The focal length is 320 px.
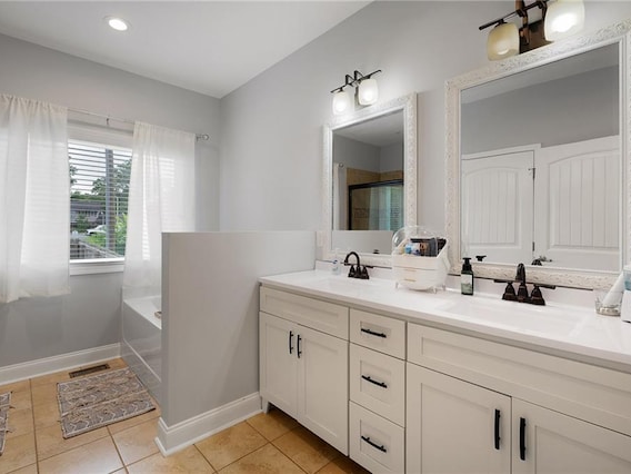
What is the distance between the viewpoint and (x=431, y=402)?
3.99 ft

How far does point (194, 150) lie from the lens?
326cm

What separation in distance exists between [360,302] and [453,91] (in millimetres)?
1209

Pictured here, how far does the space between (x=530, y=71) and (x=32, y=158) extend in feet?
10.7

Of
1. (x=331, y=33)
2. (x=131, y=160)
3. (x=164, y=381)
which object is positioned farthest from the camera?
(x=131, y=160)

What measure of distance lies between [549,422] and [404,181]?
50.8 inches

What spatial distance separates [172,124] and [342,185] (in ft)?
6.55

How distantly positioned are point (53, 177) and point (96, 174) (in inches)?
15.2

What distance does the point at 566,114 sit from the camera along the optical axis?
4.59 feet

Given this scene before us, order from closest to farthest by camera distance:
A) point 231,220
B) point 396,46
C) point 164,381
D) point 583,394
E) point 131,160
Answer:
point 583,394 < point 164,381 < point 396,46 < point 131,160 < point 231,220

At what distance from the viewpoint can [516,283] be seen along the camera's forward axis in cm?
150

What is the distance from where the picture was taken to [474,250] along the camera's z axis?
1.65 metres

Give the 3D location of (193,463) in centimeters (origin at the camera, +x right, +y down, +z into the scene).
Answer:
(-62, 115, 158)

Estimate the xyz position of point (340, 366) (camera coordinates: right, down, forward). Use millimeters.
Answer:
(117, 624, 1528)

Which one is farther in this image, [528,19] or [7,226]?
[7,226]

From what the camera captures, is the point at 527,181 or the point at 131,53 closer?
the point at 527,181

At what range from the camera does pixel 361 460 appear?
145cm

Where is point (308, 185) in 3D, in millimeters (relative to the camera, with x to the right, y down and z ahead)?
(-63, -409, 2494)

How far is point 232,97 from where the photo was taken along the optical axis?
10.8ft

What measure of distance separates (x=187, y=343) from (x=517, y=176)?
188 cm

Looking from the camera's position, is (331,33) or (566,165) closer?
(566,165)

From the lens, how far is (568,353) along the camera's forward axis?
37.0 inches

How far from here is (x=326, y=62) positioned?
236 centimetres
